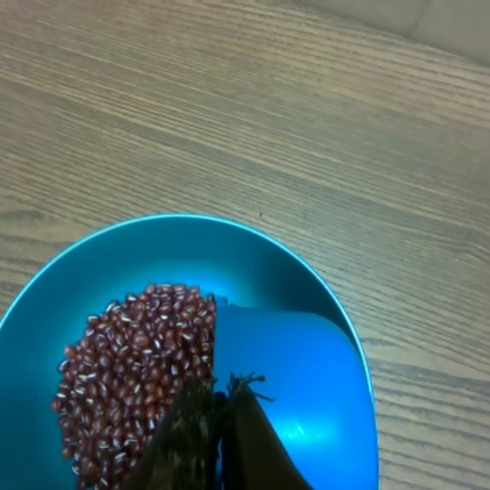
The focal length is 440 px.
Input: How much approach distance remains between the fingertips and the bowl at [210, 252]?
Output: 0.138 meters.
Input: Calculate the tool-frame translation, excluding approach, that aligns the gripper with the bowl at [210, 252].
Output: Left by 0.009 meters and down by 0.030 meters.
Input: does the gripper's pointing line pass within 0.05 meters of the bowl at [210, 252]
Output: Yes.
